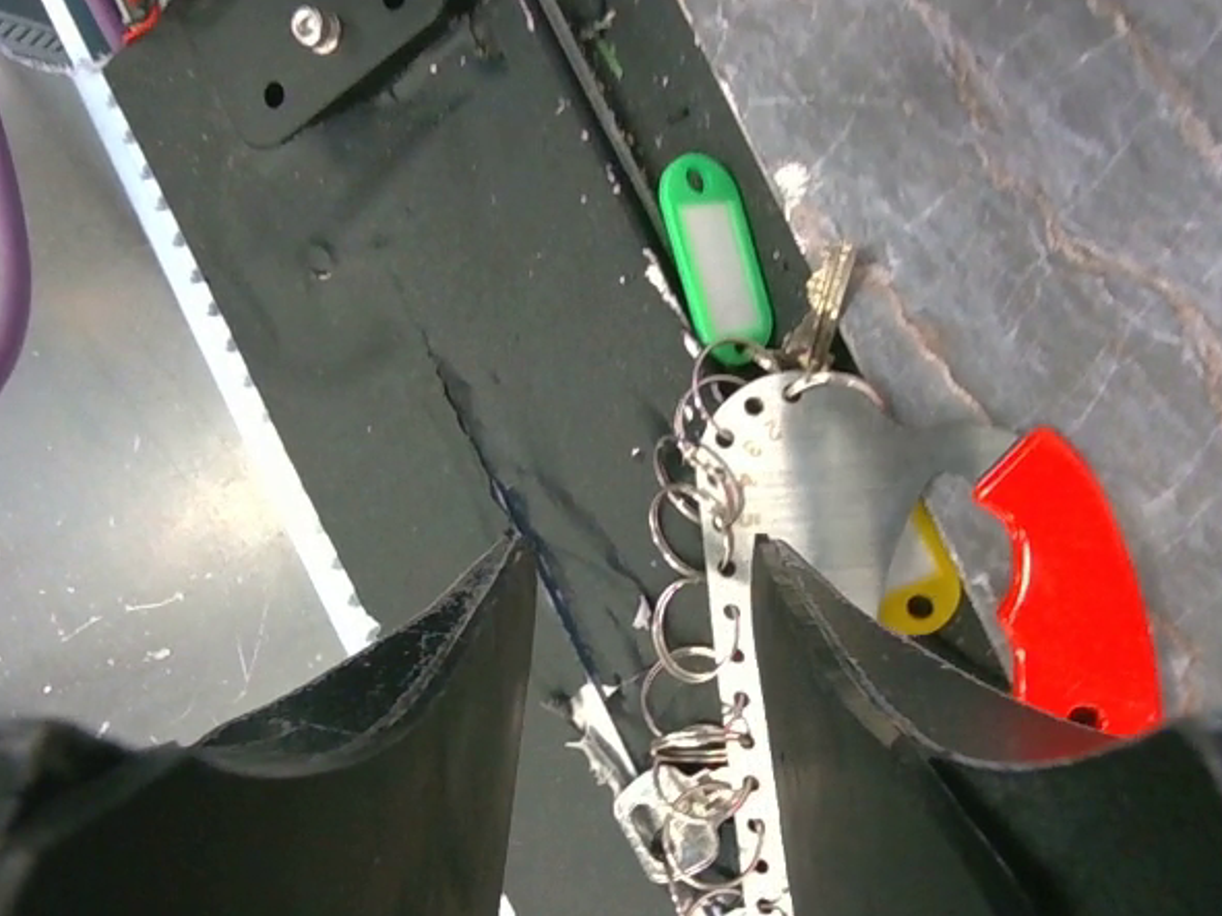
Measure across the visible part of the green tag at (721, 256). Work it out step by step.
Actual span ~ 1.8 cm
Opposite edges: (678, 269), (755, 247)
Apparent span = sqrt((755 - 678)**2 + (269 - 247)**2) = 80 px
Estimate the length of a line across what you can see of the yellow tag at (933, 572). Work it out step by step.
Actual span ~ 1.4 cm
Opposite edges: (894, 561), (959, 580)
Apparent span = sqrt((959 - 894)**2 + (580 - 561)**2) = 68 px
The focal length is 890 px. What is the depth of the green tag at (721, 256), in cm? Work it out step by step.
Depth = focal length * actual span / apparent span = 890 * 1.8 / 80 = 20.0 cm
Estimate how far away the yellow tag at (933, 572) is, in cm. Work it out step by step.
Depth = focal length * actual span / apparent span = 890 * 1.4 / 68 = 18.3 cm
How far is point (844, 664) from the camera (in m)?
0.091
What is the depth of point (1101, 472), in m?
0.176
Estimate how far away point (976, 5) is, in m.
0.171
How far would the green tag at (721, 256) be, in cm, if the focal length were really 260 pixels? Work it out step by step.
Depth = focal length * actual span / apparent span = 260 * 1.8 / 80 = 5.8 cm
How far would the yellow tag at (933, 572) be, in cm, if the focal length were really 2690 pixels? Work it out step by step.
Depth = focal length * actual span / apparent span = 2690 * 1.4 / 68 = 55.4 cm
